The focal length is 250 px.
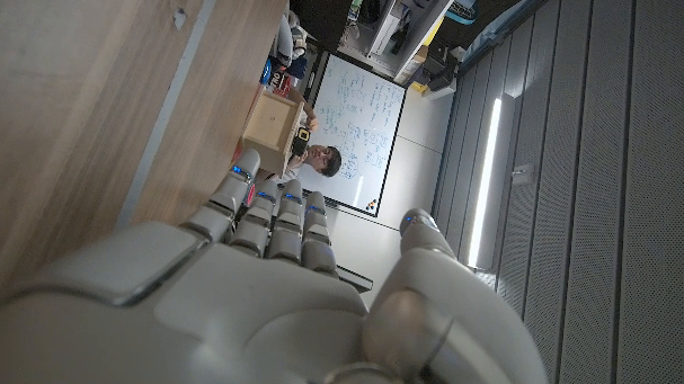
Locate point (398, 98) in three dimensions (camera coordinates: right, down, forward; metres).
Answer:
(0.510, -0.785, 2.319)

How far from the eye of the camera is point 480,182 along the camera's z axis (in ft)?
6.021

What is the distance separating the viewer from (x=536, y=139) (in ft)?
5.457

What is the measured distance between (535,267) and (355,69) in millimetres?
1888

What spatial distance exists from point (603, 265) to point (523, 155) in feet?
2.584

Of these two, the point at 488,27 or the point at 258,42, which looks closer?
the point at 258,42

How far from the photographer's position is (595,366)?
106.9cm

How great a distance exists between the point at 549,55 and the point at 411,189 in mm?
1298

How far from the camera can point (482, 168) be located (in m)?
1.854

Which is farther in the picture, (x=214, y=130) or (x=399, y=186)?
(x=399, y=186)

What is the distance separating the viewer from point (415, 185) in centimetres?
246.3

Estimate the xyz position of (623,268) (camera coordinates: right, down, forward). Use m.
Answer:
(1.191, 0.302, 1.082)

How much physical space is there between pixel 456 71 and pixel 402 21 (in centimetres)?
69.5

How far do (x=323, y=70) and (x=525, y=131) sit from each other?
158.5 centimetres

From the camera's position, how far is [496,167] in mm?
1818

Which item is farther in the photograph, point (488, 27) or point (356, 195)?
point (488, 27)

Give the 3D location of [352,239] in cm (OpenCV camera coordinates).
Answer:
(8.9, 39.6, 223.6)

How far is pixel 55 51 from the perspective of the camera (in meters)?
0.124

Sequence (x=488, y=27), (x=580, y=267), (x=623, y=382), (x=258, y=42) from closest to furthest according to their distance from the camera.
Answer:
(x=258, y=42) < (x=623, y=382) < (x=580, y=267) < (x=488, y=27)

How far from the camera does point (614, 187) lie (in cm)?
119.7

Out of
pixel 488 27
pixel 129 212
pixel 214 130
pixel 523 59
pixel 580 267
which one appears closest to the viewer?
pixel 129 212

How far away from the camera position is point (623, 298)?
1052mm

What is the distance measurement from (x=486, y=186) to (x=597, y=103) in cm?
66.6
